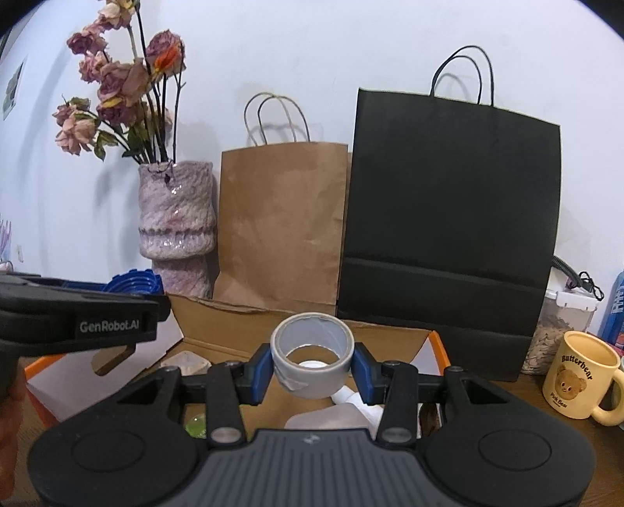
Q1. Would the black paper bag at x=453, y=190 sit on the left once the photo is rotated through 180 degrees?
A1. Yes

Q2. To look directly at the black paper bag at x=453, y=190, should a person sharing the camera's viewpoint turn left or right?
A2. Right

